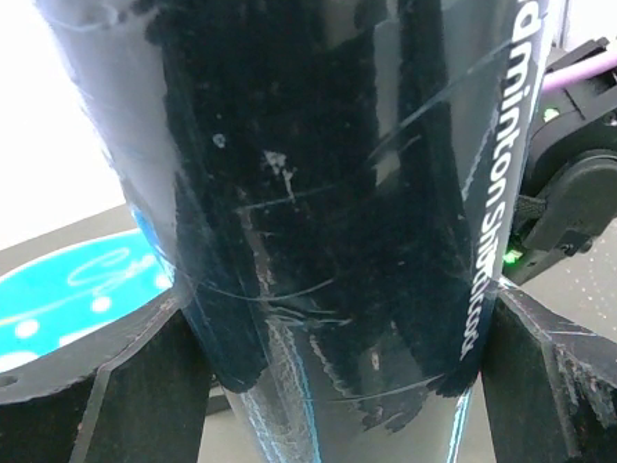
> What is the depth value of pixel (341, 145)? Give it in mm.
About 68mm.
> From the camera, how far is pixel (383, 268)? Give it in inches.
Looks like 3.3in.
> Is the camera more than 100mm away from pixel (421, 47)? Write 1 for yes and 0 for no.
0
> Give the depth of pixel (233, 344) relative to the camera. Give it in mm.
That's 101mm.
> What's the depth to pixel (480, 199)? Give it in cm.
Pixel (480, 199) sits about 8.3cm away.
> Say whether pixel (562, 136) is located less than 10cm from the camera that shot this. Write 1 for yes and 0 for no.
0
